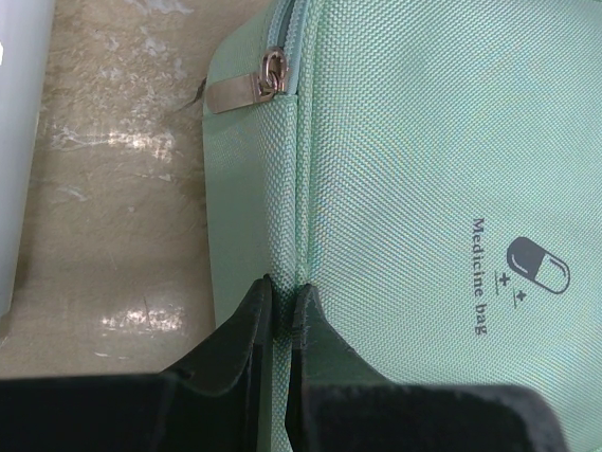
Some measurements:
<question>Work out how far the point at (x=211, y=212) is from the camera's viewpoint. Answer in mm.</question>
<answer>From where the picture was taken, the point at (x=211, y=212) is about 176 millimetres away.</answer>
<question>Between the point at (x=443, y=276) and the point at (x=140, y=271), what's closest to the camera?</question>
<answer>Of the two, the point at (x=443, y=276) and the point at (x=140, y=271), the one nearest the camera is the point at (x=443, y=276).</answer>
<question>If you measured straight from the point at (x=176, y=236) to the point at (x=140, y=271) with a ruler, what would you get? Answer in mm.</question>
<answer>The segment joining the point at (x=176, y=236) and the point at (x=140, y=271) has a length of 23 millimetres.</answer>
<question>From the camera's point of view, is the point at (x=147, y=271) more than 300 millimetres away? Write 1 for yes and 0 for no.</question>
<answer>0</answer>
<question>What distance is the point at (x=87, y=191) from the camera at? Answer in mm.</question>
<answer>The camera's distance to the point at (x=87, y=191) comes out to 180 millimetres.</answer>
